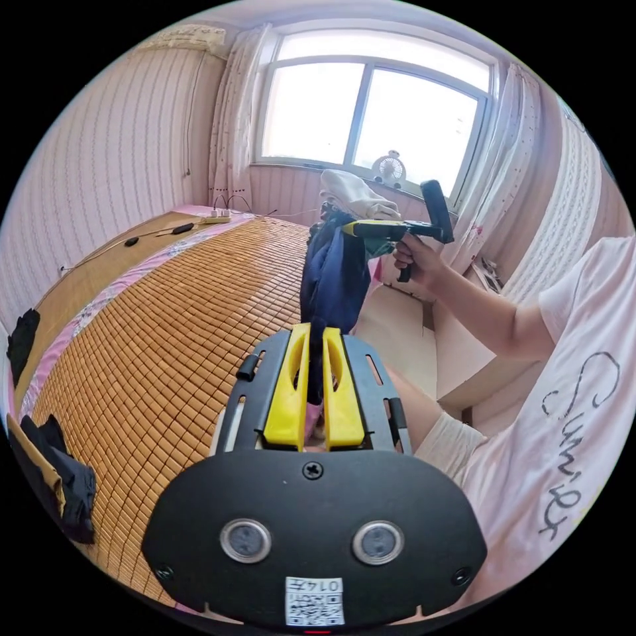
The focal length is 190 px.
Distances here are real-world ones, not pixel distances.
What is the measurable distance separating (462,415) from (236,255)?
175.6 centimetres

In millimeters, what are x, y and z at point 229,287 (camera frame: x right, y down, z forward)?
(-353, -144, 671)

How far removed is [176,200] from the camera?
4.550 ft

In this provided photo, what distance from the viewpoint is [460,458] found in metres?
0.229

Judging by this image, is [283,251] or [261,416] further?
[283,251]

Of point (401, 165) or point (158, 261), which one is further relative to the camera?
point (401, 165)

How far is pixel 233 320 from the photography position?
0.564m

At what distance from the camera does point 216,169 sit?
145.7cm

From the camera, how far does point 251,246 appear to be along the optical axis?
91.8cm

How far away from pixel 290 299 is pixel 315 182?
150.8cm

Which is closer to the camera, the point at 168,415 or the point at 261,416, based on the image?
the point at 261,416

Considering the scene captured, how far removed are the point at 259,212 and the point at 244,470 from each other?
2371 mm

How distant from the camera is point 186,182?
1366 millimetres

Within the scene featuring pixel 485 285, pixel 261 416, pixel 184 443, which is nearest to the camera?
pixel 261 416

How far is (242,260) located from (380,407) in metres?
0.907

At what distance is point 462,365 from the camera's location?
3.191ft

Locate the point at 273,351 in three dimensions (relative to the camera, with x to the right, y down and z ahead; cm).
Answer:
(-2.4, 1.4, 9.5)

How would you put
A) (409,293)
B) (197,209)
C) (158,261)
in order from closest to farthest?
(158,261) → (197,209) → (409,293)

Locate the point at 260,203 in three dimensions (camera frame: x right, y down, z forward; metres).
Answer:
(-0.672, -1.366, 1.800)

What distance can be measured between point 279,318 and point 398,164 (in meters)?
1.678

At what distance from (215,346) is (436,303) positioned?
202.5 centimetres

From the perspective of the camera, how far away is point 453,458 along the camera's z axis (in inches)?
9.14

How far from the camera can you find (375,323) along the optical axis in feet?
4.993
